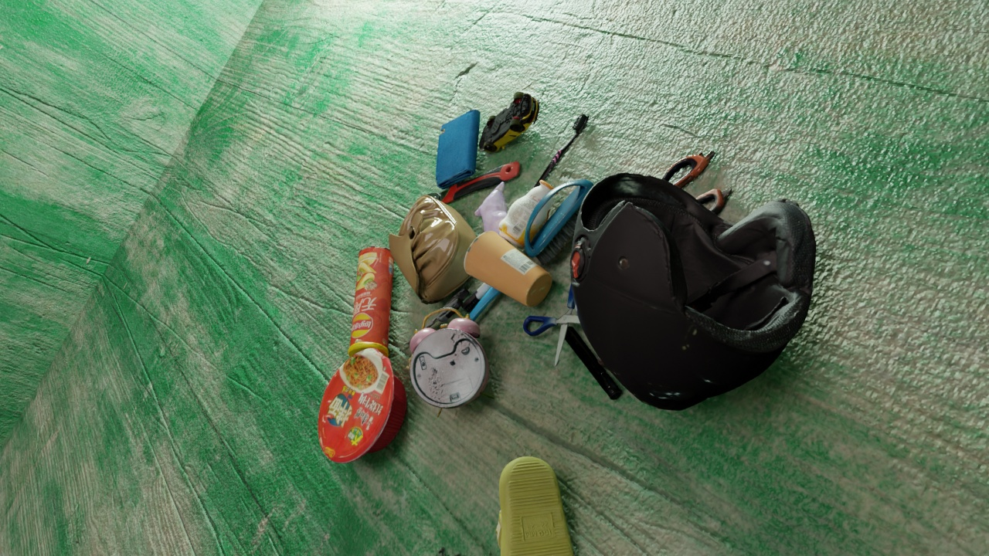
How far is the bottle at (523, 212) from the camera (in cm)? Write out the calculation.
Edges: (549, 183), (508, 241)
Actual size parallel to the image plane ≈ 11.1 cm
Size in pixels = √((549 - 508)² + (241 - 183)²) = 71 px
Focal length ≈ 710 px
Depth = focal length × actual size / size in pixels = 710 × 11.1 / 71 = 111.0 cm
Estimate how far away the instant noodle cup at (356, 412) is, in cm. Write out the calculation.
Edges: (361, 350), (361, 457)
Actual size parallel to the image plane ≈ 17.9 cm
Size in pixels = 457 - 350 = 107 px
Depth = focal length × actual size / size in pixels = 710 × 17.9 / 107 = 118.8 cm
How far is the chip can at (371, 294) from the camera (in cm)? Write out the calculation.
Edges: (375, 246), (369, 346)
Actual size parallel to the image plane ≈ 18.4 cm
Size in pixels = √((375 - 369)² + (346 - 246)²) = 100 px
Depth = focal length × actual size / size in pixels = 710 × 18.4 / 100 = 130.6 cm
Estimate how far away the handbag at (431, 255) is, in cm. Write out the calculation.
Edges: (407, 214), (463, 284)
Actual size parallel to the image plane ≈ 15.5 cm
Size in pixels = √((463 - 407)² + (284 - 214)²) = 90 px
Depth = focal length × actual size / size in pixels = 710 × 15.5 / 90 = 122.3 cm
